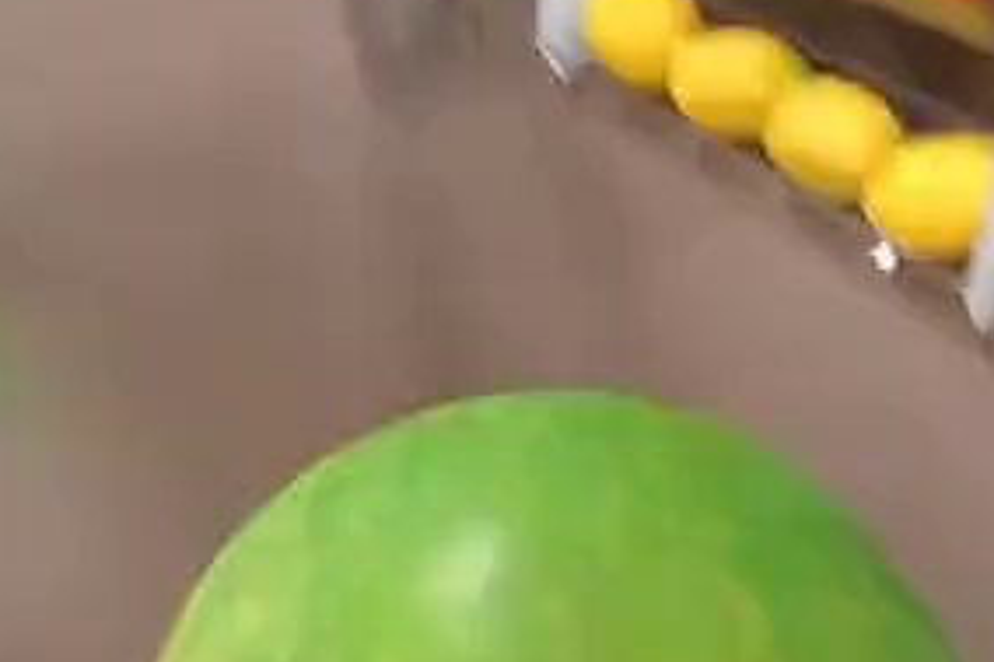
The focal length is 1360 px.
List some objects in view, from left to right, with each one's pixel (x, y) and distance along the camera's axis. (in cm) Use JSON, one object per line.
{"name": "yellow lemon", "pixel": [729, 82], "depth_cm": 70.8}
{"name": "yellow lemon", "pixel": [831, 134], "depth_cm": 66.8}

